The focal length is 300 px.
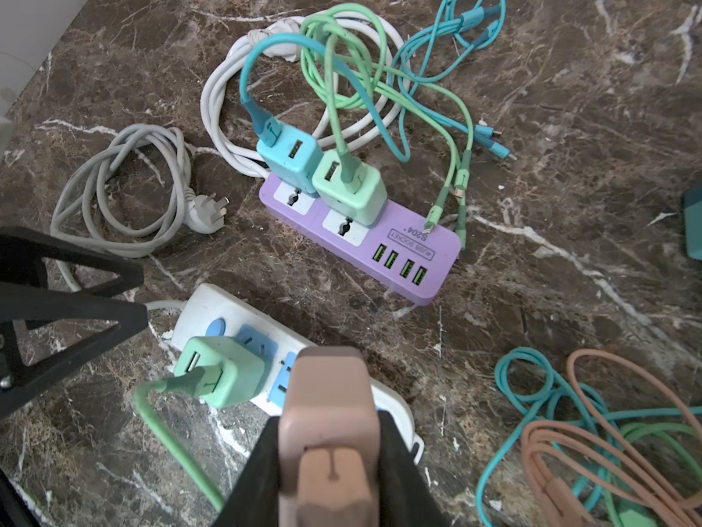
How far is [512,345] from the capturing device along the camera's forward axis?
0.701 ft

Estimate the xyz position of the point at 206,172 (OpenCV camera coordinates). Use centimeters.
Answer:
(-14.8, -8.6, 28.9)

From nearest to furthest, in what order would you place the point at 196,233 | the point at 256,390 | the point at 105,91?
the point at 256,390, the point at 196,233, the point at 105,91

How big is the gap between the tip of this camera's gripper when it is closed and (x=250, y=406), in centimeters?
16.3

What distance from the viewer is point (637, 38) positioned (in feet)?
0.827

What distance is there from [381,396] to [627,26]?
0.338 meters

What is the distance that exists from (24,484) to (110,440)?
0.094 m

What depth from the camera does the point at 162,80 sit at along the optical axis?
32.9 centimetres

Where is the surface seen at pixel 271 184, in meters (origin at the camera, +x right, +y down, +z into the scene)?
(-0.066, -0.061, 0.238)

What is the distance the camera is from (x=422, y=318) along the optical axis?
226mm

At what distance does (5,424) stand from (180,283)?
0.214 m

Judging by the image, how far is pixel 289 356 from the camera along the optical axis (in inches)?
8.11

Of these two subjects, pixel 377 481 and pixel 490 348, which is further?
pixel 490 348

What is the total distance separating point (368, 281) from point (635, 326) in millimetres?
176

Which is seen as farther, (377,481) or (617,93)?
(617,93)

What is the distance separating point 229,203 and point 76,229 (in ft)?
0.557

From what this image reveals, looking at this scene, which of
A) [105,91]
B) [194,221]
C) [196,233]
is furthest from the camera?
[105,91]

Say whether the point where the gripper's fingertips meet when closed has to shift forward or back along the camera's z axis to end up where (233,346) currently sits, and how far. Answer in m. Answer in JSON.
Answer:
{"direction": "forward", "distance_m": 0.094}

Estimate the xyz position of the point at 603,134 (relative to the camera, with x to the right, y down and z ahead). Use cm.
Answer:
(19.1, -9.2, 23.9)

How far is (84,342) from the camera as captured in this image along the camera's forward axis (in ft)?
0.519

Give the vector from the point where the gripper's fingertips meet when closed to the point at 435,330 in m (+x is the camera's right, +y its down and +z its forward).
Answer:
(0.069, -0.004, 0.128)

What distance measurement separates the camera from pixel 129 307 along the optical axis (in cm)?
16.7

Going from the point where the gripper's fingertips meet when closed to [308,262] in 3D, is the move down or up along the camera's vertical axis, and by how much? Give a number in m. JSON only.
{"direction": "up", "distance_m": 0.050}

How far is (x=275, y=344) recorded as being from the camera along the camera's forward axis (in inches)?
8.26

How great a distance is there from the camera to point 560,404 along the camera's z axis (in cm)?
20.2

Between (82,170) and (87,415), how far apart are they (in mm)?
228

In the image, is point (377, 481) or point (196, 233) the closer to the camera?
point (377, 481)
